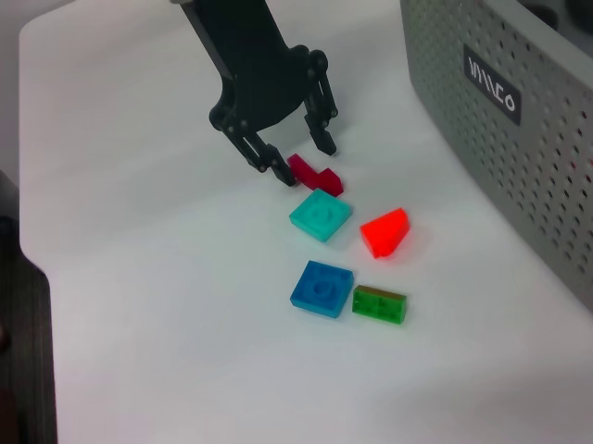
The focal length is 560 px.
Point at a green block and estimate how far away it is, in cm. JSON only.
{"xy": [373, 302], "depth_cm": 34.3}
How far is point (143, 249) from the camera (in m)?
0.43
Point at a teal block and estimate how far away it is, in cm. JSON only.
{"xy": [320, 216], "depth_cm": 39.5}
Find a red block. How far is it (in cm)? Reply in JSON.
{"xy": [384, 233], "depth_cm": 36.7}
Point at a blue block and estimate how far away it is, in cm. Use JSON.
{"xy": [321, 290], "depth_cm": 35.8}
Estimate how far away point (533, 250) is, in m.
0.35
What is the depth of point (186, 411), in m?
0.34
